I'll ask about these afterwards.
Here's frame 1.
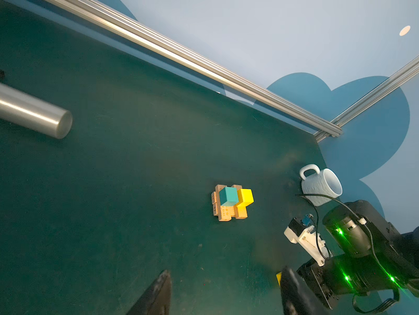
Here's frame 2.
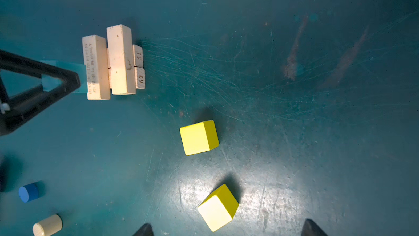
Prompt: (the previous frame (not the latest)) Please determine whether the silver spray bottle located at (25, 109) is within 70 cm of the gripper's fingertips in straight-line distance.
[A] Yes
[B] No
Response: A

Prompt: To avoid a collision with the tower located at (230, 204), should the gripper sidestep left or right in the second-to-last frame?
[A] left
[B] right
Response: A

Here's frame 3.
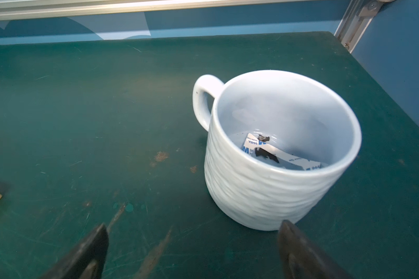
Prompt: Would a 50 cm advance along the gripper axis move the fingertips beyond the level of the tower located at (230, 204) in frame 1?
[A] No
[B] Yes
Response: B

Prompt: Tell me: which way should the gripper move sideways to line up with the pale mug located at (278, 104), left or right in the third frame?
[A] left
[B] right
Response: B

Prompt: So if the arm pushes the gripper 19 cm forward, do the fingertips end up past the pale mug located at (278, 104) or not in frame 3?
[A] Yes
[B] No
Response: A

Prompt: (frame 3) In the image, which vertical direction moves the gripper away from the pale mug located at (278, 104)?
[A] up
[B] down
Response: B

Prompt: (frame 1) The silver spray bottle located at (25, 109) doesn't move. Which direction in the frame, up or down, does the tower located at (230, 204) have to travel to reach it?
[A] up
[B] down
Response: A

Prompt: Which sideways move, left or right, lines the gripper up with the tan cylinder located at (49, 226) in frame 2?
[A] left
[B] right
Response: A

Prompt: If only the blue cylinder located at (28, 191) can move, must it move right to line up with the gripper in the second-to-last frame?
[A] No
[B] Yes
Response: B

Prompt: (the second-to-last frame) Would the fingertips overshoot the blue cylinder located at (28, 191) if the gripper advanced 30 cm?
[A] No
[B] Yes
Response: B

